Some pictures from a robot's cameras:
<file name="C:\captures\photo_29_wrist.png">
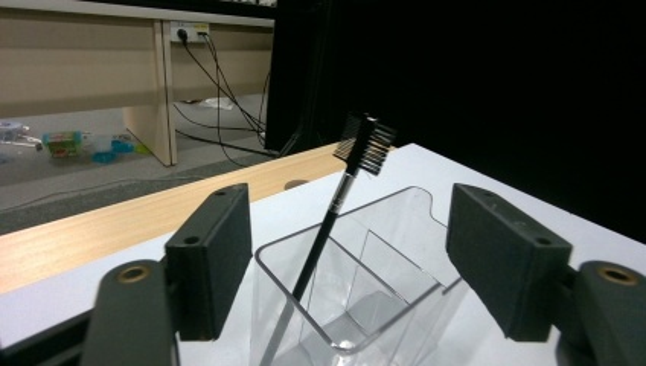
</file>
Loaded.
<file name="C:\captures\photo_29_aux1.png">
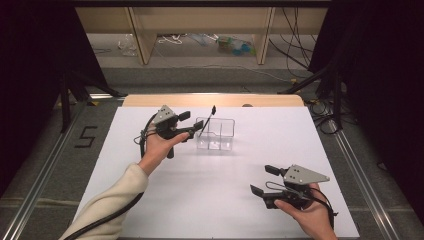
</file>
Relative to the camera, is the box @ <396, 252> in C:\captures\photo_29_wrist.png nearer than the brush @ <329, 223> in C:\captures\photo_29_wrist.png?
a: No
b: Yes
a
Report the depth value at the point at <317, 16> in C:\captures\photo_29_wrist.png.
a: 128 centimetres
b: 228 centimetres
a
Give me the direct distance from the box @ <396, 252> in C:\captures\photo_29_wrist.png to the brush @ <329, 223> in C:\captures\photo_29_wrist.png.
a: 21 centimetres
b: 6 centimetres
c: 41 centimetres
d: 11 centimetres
b
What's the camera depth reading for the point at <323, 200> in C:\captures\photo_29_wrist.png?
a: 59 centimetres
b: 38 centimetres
b
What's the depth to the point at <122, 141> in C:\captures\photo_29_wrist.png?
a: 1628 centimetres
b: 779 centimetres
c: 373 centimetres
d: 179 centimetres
d
